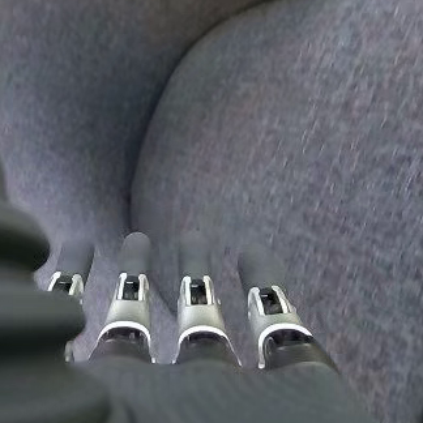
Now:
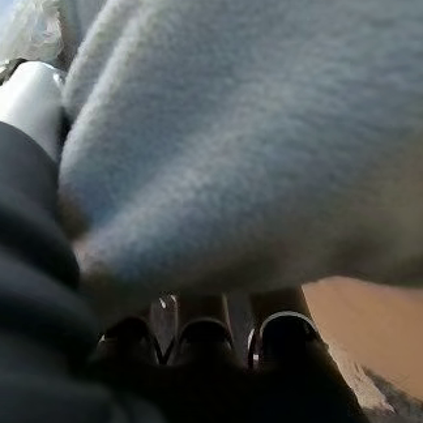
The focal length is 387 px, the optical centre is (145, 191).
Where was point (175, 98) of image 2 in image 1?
out of view
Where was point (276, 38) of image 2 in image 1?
out of view
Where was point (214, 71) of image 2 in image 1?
out of view
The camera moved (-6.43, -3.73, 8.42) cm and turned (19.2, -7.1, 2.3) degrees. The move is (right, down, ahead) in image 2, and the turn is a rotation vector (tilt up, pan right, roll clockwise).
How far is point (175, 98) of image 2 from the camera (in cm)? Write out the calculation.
Same point in image 1: out of view, so can't triangulate
Estimated depth ≈ 6.7 cm
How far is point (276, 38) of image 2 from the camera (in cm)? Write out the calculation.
Same point in image 1: out of view, so can't triangulate
Estimated depth ≈ 6.0 cm
